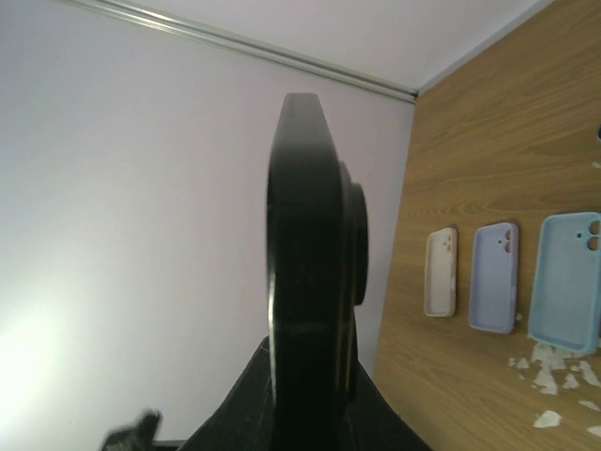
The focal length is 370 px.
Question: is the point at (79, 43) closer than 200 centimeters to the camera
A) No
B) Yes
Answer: B)

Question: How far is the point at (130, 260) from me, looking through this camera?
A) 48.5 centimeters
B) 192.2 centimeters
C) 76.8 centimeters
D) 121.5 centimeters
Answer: C)

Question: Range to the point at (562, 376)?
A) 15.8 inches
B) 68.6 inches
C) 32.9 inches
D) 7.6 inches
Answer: A)

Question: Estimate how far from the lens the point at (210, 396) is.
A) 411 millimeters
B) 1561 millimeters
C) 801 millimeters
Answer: C)

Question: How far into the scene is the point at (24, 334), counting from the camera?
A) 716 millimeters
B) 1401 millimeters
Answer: A)

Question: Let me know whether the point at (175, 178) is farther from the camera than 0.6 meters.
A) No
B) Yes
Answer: B)

